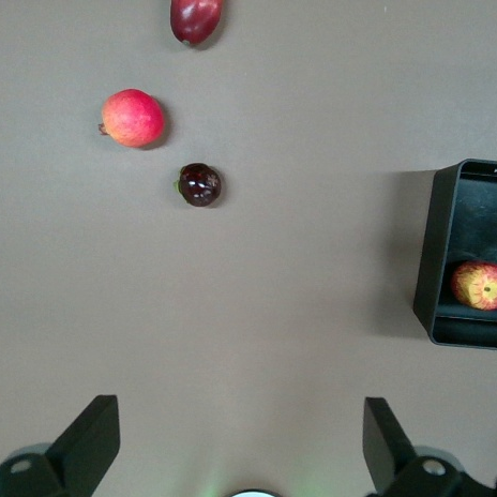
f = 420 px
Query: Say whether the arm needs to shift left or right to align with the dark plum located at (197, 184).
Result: Left
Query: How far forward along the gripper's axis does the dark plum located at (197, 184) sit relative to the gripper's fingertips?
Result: 414 millimeters
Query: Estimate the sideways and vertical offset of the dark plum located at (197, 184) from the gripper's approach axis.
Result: Left by 85 millimeters, then up by 131 millimeters
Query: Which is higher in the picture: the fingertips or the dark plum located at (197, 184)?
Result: The dark plum located at (197, 184)
